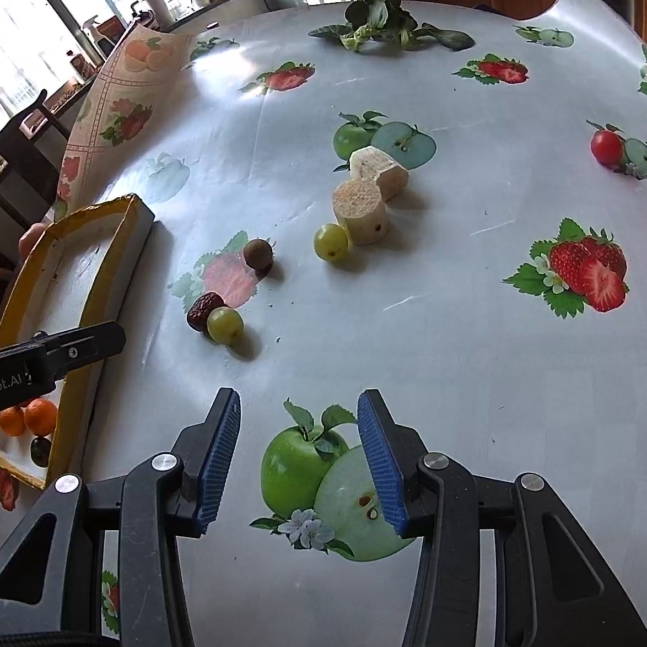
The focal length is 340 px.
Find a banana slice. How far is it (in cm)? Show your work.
Location: (358, 205)
Endpoints: (336, 219), (384, 203)
Size in the image = sqrt((384 - 336)^2 + (219 - 203)^2) = 51 px
Real size ≈ 3.3 cm
Distance from the camera = focal length * real size / size in the image = 340 * 3.3 / 51 = 22.0 cm
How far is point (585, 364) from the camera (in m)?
0.130
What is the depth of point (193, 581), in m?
0.145
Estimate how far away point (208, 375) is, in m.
0.219
